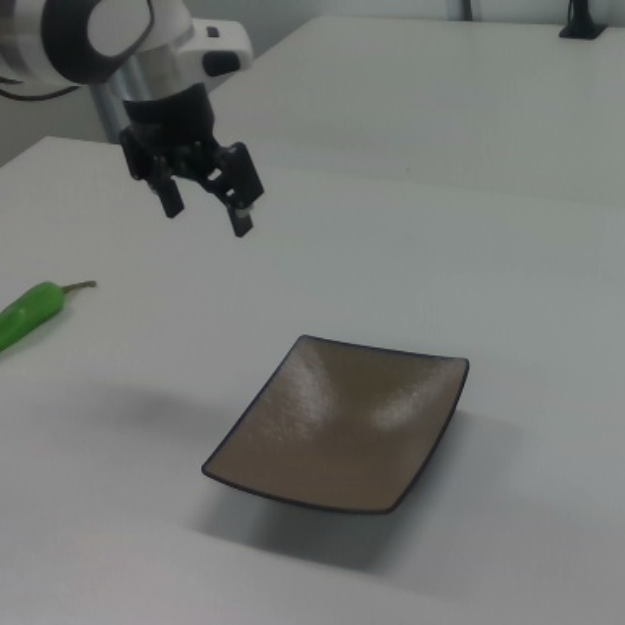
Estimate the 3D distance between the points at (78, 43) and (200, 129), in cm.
18.5
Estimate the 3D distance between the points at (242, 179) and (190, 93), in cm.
9.3
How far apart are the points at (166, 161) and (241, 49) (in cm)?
14.5
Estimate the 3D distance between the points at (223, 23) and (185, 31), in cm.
5.3
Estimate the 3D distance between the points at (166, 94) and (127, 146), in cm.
11.8
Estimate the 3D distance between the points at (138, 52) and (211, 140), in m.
0.119
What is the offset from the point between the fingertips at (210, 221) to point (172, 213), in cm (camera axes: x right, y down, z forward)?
-4.2, -0.9, 1.3
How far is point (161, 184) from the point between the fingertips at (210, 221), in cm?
6.1
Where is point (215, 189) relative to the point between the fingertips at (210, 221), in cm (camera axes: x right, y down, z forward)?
2.1, -3.0, -6.7
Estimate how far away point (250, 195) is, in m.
0.946
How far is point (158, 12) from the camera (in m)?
0.835
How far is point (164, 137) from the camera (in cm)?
90.3
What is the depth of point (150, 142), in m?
0.910
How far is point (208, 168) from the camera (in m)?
0.940
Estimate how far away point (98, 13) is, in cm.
74.9
